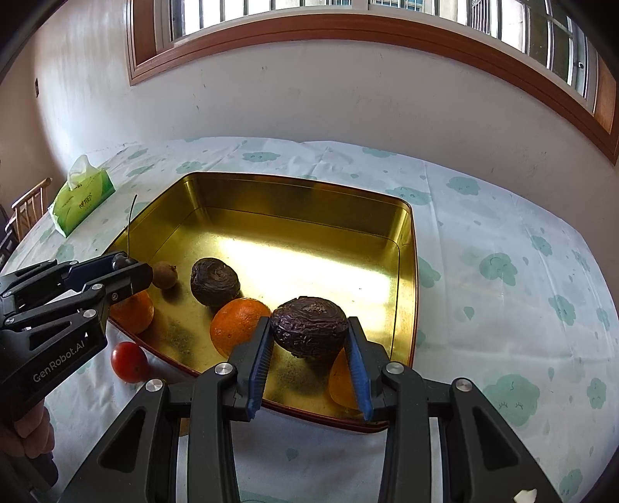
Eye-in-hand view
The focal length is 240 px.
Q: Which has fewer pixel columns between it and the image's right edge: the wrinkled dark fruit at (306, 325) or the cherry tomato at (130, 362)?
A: The wrinkled dark fruit.
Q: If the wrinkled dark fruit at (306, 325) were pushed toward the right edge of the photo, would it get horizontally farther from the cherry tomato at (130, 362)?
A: Yes.
